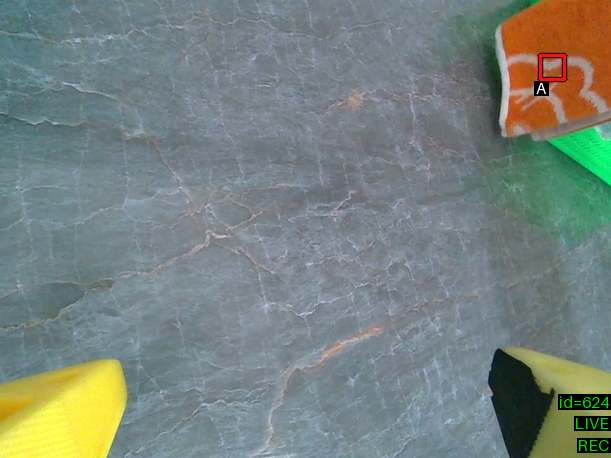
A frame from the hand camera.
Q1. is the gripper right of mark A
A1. nope

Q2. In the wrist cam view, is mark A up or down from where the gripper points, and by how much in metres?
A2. up 0.058 meters

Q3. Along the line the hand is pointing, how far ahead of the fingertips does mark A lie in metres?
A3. approx. 0.298 meters

